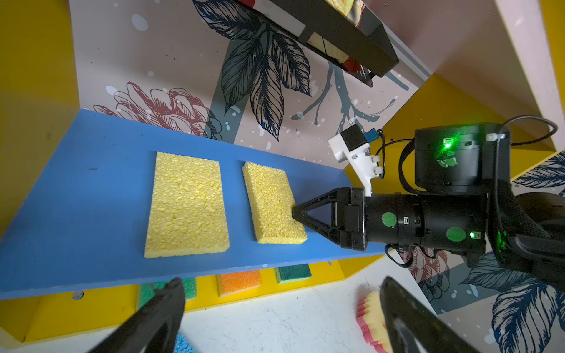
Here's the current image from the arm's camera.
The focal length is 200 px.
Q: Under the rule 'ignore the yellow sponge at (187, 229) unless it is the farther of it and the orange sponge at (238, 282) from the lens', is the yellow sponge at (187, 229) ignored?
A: yes
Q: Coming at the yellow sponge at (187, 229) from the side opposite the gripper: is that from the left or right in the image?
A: left
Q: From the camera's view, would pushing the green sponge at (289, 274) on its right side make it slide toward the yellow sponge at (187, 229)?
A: yes
